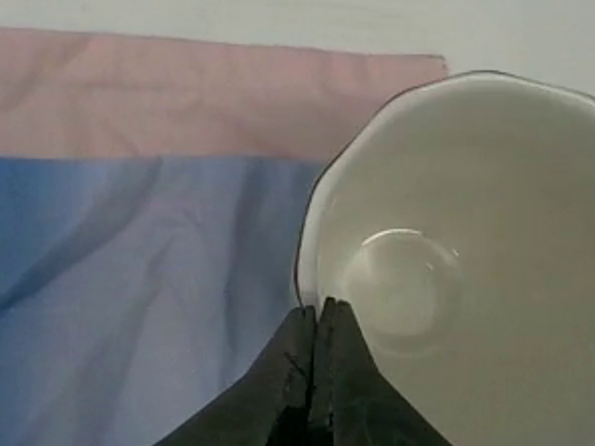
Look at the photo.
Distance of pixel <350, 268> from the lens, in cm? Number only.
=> 21.2
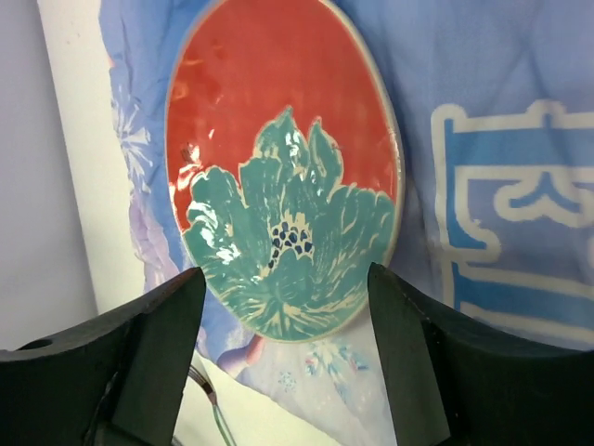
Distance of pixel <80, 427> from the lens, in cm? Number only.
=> 6.6
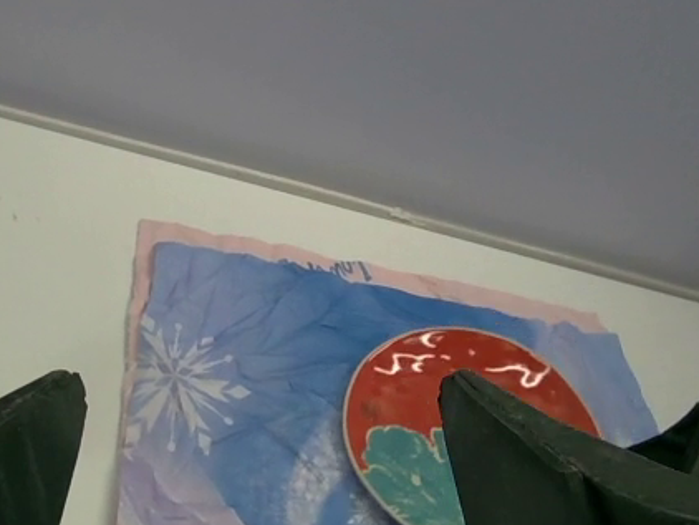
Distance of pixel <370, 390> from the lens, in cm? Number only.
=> 56.5
